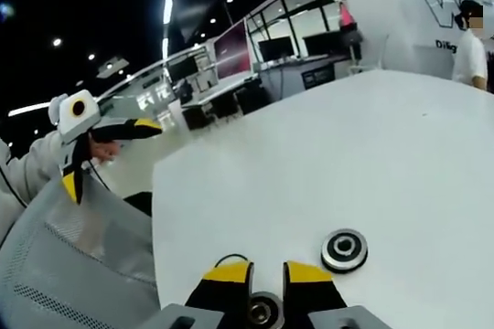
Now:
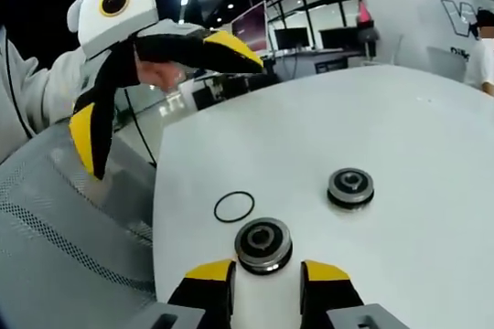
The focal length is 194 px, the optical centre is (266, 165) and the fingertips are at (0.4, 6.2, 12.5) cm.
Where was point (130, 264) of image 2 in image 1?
[136, 315]
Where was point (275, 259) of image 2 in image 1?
out of view
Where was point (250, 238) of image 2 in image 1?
[250, 314]
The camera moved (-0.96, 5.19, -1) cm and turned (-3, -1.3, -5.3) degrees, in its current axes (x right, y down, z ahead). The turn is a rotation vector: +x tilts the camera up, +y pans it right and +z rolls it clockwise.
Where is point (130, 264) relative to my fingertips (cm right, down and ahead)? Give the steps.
Match in image 1: (136, 315)
Lens distortion: too large to triangulate
Depth by eye ≈ 16.3 cm
Right of the camera ≈ -15.9 cm
Down from the camera ≈ 11.5 cm
From the fingertips = (right, down, depth) − fingertips = (-15.9, 11.5, 16.3) − (0.4, 6.2, 12.5) = (-16.3, 5.3, 3.8) cm
Would the fingertips close on that exact spot? no
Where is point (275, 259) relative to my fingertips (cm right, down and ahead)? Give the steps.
Match in image 1: out of view, so can't triangulate
Depth by eye ≈ 11.8 cm
Right of the camera ≈ 0.6 cm
Down from the camera ≈ 6.2 cm
From the fingertips = (right, down, depth) − fingertips = (0.6, 6.2, 11.8) − (0.4, 6.2, 12.5) = (0.2, 0.0, -0.7) cm
Would the fingertips close on that exact spot? yes
